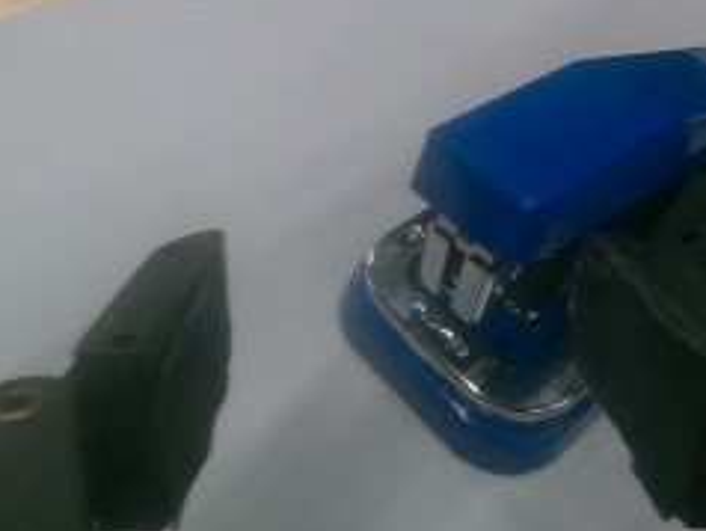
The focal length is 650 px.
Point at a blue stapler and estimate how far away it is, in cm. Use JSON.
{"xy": [541, 167], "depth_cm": 10.0}
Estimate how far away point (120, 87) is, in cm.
20.6
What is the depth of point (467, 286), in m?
0.114
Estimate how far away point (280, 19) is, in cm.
23.5
